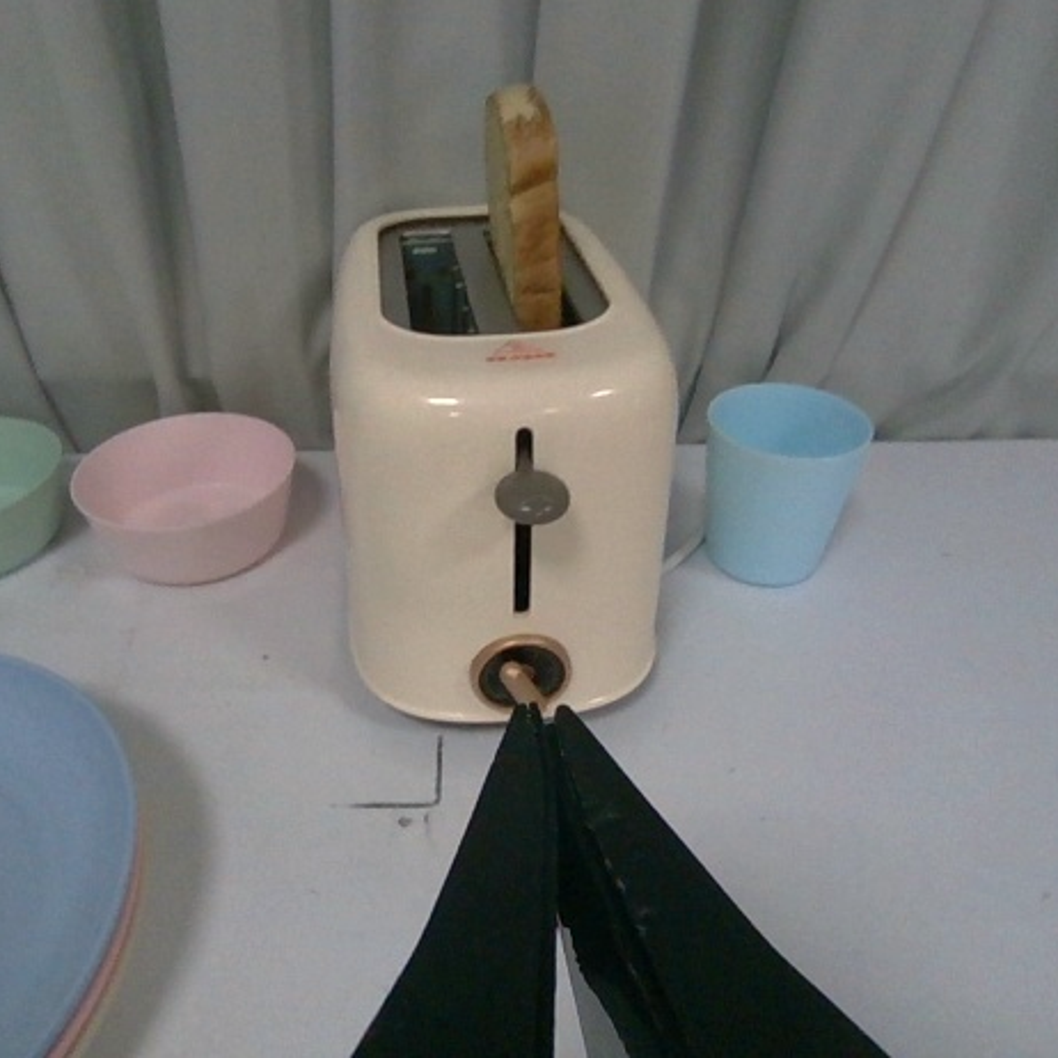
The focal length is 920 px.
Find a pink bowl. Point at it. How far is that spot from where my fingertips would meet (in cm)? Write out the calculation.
Where the fingertips would meet: pixel (503, 724), depth ≈ 10.0 cm
Pink bowl: pixel (184, 495), depth ≈ 53.3 cm
Forward = object depth − fingertip depth = 53.3 − 10.0 = 43.3 cm
Right of the fingertips ≈ -15.2 cm
Down from the fingertips ≈ -3.6 cm
Distance = √(forward² + right² + down²) = √(43.3² + (-15.2)² + (-3.6)²) = 46.0 cm
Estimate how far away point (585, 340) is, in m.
0.322
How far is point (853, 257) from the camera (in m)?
0.479
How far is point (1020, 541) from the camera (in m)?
0.488
